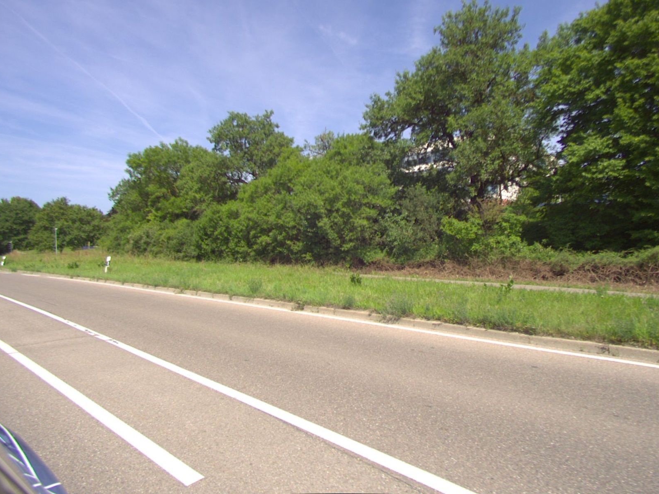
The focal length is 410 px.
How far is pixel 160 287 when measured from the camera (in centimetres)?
1500

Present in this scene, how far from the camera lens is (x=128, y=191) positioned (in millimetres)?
42910

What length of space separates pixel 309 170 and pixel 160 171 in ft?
80.0

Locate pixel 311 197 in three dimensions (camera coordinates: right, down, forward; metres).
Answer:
(-0.76, -2.09, 18.03)

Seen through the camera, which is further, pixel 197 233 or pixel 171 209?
pixel 171 209

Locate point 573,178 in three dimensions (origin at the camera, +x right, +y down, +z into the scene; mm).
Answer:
(7883, -2161, 12986)

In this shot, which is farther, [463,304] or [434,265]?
[434,265]

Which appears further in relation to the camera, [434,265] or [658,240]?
[434,265]

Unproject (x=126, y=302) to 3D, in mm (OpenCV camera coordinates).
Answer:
(-5678, 1524, 11756)

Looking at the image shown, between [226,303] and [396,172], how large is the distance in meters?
11.7

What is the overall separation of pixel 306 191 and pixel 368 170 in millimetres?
3913

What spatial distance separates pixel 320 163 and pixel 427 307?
1719cm

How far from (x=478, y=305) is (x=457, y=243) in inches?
319

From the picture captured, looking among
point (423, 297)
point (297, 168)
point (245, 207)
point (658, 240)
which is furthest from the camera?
point (245, 207)

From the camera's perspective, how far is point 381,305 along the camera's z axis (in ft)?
27.4

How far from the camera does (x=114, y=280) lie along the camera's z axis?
1807cm

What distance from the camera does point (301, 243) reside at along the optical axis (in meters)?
19.9

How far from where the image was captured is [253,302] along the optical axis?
10.8 m

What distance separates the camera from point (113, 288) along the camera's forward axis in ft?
54.0

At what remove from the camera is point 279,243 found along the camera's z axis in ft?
68.8

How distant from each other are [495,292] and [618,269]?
193 inches

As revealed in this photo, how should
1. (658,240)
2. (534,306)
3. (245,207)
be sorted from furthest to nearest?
1. (245,207)
2. (658,240)
3. (534,306)

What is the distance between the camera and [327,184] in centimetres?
1848
